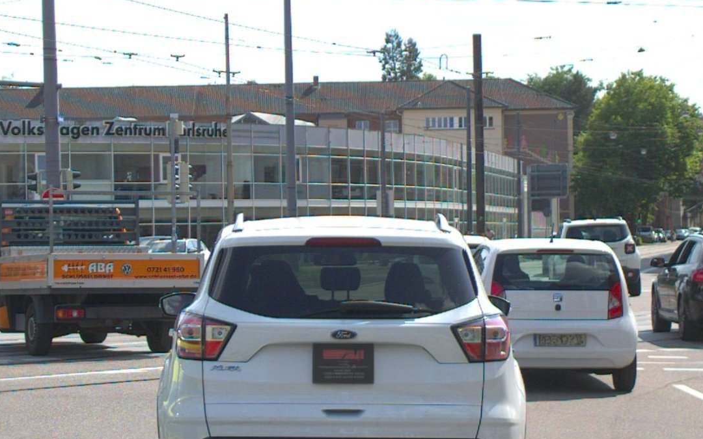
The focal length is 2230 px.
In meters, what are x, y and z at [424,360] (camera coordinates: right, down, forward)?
(0.33, 0.64, 10.15)

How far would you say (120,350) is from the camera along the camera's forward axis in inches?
1127

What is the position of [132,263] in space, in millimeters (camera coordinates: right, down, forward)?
(-2641, 532, 26857)

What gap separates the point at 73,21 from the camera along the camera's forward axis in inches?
2219

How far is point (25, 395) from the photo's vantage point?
819 inches

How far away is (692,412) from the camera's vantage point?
19.8 m

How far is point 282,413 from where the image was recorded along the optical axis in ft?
33.2

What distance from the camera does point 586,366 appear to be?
831 inches

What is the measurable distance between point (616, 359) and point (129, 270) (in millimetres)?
7761

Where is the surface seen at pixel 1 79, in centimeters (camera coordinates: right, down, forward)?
(-894, -355, 5669)

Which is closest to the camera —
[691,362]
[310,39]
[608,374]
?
[608,374]

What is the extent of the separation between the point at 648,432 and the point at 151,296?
39.1 feet

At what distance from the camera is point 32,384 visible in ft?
73.5

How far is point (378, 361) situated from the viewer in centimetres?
1016

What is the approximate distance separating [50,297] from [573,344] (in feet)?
31.8

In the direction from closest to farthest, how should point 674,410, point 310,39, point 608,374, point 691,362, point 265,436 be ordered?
point 265,436 → point 674,410 → point 608,374 → point 691,362 → point 310,39

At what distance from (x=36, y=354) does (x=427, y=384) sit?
18.0 meters

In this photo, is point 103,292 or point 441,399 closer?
point 441,399

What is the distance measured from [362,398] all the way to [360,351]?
0.71 ft

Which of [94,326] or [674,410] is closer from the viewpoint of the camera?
[674,410]

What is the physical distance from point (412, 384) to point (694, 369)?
1507 cm

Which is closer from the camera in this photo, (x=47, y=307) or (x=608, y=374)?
(x=608, y=374)

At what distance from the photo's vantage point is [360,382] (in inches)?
400
